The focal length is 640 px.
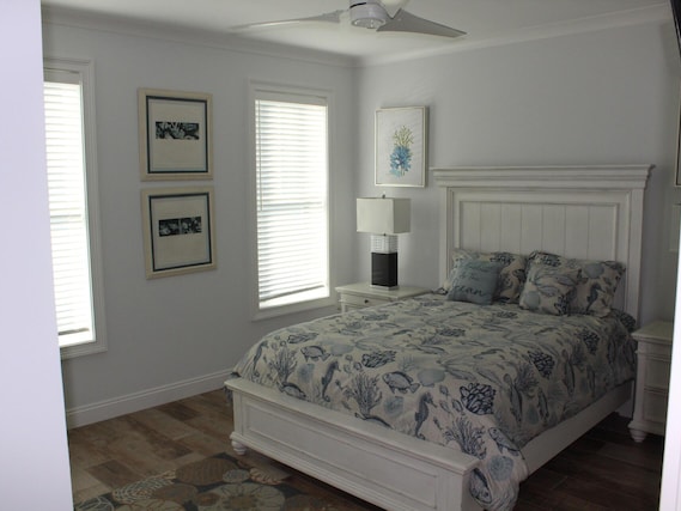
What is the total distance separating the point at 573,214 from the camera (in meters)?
4.34

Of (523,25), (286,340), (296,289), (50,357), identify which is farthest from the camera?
(296,289)

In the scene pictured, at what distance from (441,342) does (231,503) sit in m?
1.33

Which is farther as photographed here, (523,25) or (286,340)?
(523,25)

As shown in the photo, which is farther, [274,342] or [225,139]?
[225,139]

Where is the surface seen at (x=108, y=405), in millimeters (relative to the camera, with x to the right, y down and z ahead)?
(-1534, 989, 4247)

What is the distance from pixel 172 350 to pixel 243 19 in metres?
2.30

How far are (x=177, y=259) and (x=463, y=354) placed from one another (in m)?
2.23

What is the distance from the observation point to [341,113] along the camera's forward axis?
18.5ft

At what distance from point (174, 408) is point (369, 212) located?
2136 mm

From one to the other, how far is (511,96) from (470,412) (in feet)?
9.02

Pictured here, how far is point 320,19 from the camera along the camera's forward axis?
9.79 feet

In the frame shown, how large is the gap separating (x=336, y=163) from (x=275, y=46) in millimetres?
1164

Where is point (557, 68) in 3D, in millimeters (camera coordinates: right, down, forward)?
(1491, -1285, 4437)

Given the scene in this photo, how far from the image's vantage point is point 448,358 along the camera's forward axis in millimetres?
3149

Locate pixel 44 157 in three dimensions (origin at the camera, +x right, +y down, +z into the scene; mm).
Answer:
(-240, -80, 521)

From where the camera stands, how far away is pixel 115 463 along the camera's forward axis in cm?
362

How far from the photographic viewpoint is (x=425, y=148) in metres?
5.24

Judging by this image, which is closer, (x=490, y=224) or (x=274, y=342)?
(x=274, y=342)

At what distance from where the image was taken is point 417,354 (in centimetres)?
320

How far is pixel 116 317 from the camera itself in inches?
167

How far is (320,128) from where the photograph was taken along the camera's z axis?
5.49 m

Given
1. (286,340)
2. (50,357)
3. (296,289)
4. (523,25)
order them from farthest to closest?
1. (296,289)
2. (523,25)
3. (286,340)
4. (50,357)
